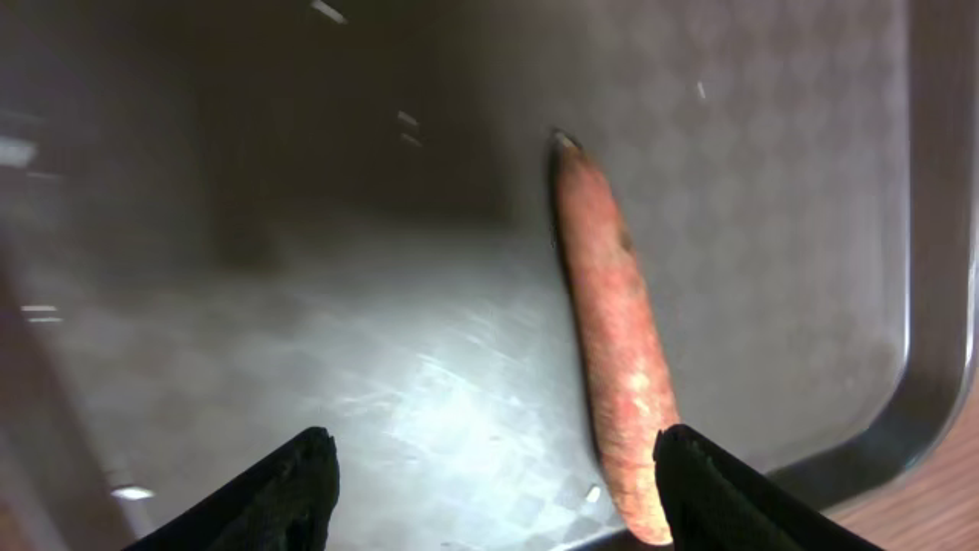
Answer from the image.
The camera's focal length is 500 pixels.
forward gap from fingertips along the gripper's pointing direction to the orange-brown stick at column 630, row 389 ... 43 mm
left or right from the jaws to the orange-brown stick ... right
